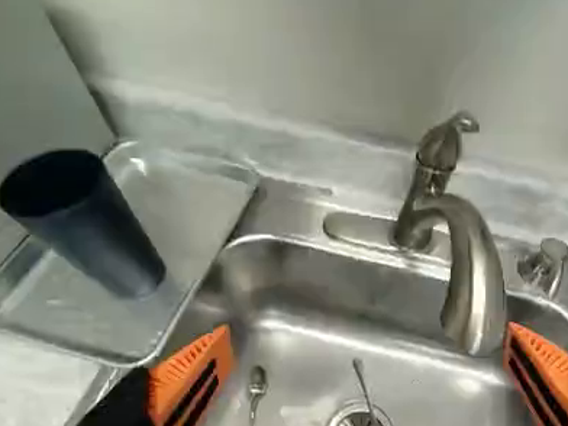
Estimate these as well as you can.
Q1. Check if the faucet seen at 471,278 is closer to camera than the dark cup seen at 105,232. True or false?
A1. True.

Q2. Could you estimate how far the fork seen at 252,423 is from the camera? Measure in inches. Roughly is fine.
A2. 22

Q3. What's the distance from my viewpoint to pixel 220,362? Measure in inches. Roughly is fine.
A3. 7

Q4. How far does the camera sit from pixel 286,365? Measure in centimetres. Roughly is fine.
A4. 60

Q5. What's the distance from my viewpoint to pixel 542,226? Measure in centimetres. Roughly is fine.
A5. 48

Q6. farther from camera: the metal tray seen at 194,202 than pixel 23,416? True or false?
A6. True.

